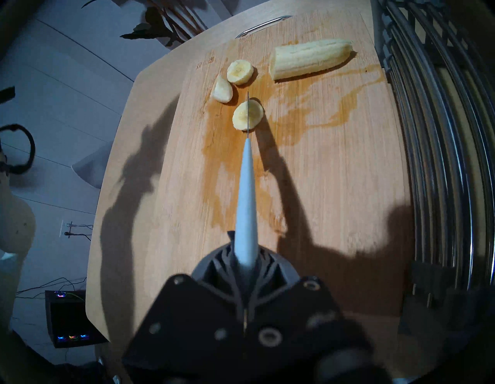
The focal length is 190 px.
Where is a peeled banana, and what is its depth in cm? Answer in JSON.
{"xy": [306, 57], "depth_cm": 15.5}
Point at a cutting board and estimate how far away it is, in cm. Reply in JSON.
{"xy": [335, 213], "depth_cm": 13.4}
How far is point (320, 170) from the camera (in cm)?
14.7
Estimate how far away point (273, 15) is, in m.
0.25
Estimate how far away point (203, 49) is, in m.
0.31
